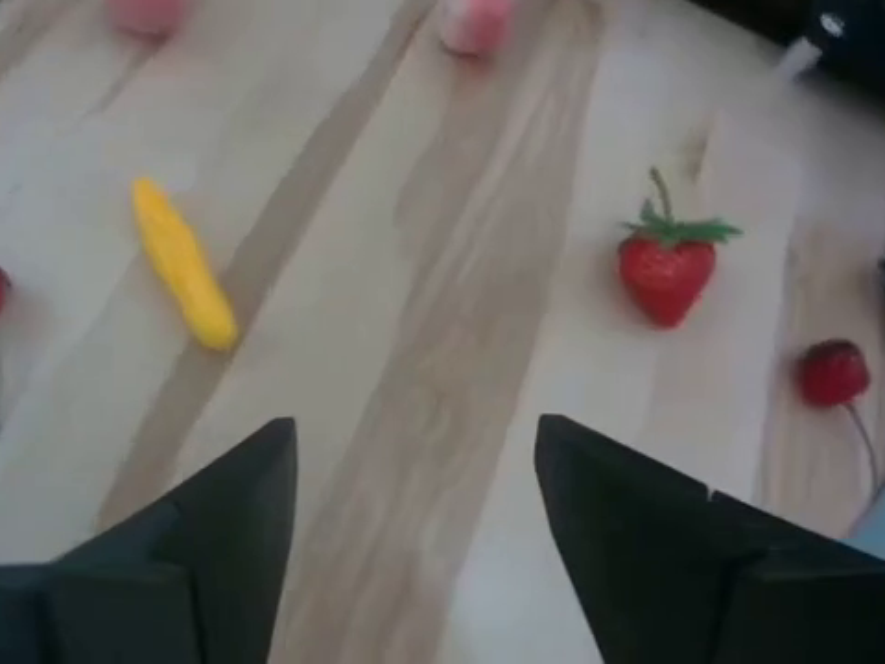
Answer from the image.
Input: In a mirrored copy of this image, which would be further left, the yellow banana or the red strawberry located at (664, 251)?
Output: the red strawberry
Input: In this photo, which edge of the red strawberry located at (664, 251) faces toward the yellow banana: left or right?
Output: left
